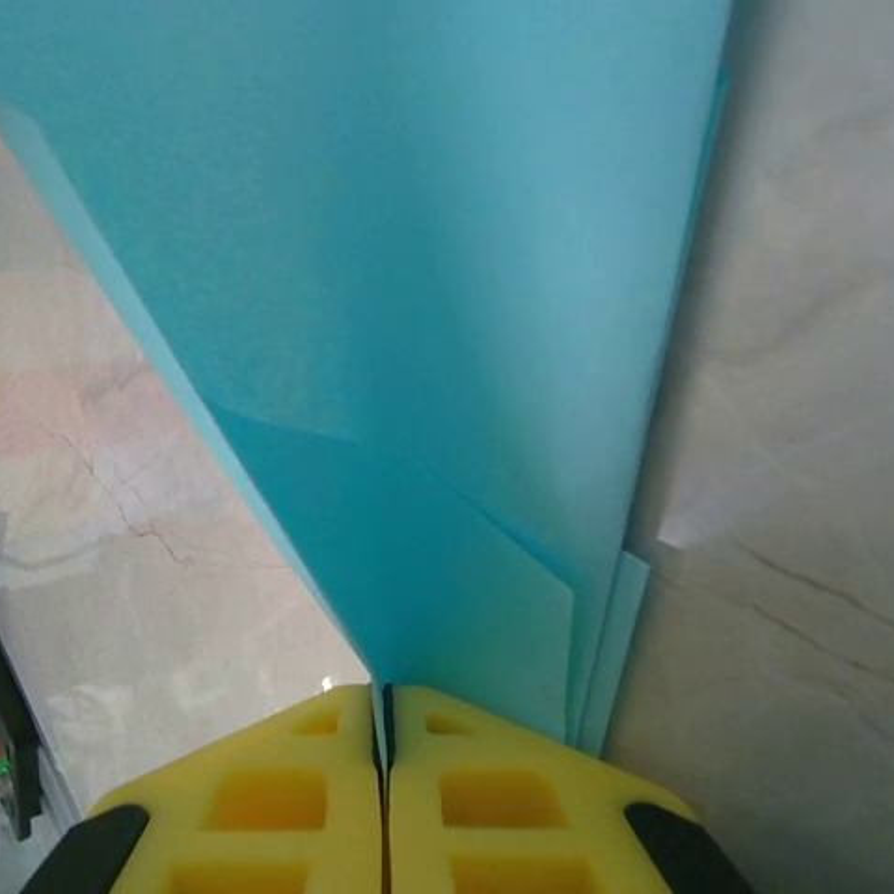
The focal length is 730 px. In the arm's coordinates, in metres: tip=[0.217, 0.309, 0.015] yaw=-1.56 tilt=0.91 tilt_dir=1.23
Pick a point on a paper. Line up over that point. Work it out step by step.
Paper: pixel (419, 317)
Where the gripper would land: (424, 707)
Offset right in the image ≈ 0.006 m
Offset up in the image ≈ 0.051 m
Image right, in the arm's axes = (cos(yaw), sin(yaw)) = (cos(-1.56), sin(-1.56)) = (0.011, -1.000)
Image up, in the arm's axes = (-sin(yaw), cos(yaw)) = (1.000, 0.011)
Move = offset right * image right + offset up * image up = 0.006 * (0.011, -1.000) + 0.051 * (1.000, 0.011) = (0.051, -0.005) m
Target = tip + move = (0.217, 0.309) + (0.051, -0.005) = (0.268, 0.304) m
Length of the move = sqrt(0.051^2 + (-0.005)^2) = 0.051 m
Lined up already (within 0.02 m)? 0.051 >= 0.02, so no
